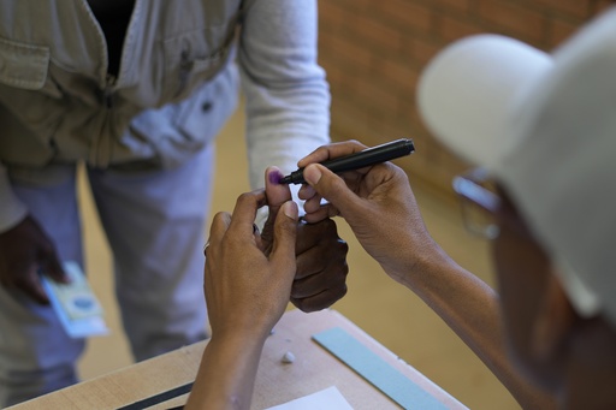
Query: Can the hand, opened 0.1 feet, get around the hand holding black marker seen at (x=360, y=159)? Return a boolean.
Result: true
Query: Find the distance between the hand holding black marker seen at (x=360, y=159) and the camera.
Result: approximately 4.1 feet
